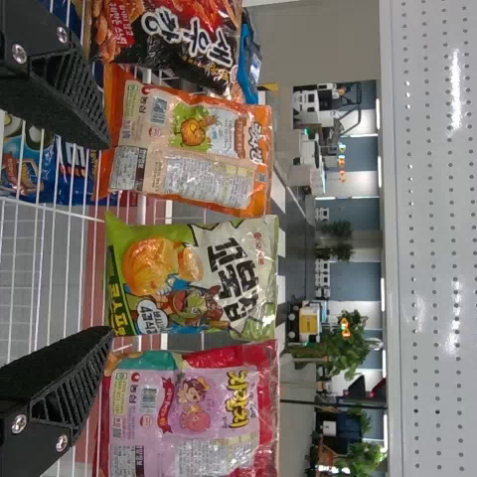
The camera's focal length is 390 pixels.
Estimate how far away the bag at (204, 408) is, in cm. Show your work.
Physical span ≈ 21.1 cm
Endpoints: (100, 408), (277, 408)
Apparent span = 277 - 100 = 177 px
Depth = focal length * physical span / apparent span = 390 * 21.1 / 177 = 46.5 cm
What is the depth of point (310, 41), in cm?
208.7
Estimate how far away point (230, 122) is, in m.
0.512
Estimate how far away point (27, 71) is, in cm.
10.4
